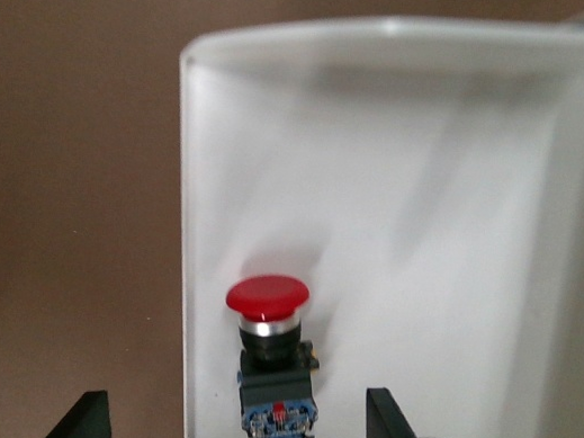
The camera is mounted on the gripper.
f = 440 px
Which is closest to the camera between the surface at (353, 242) and the surface at (287, 17)?
[a] the surface at (287, 17)
[b] the surface at (353, 242)
=> [b]
Which is closest to the camera between the surface at (78, 51) and the surface at (404, 249)?
[a] the surface at (78, 51)
[b] the surface at (404, 249)
=> [b]
Which is closest to the camera between the surface at (441, 16) and the surface at (539, 98)?
[a] the surface at (441, 16)
[b] the surface at (539, 98)
=> [b]
What is the distance between the surface at (287, 17) and the surface at (404, 249), measured point to point?
[a] 15 centimeters
[b] 21 centimeters
=> [b]
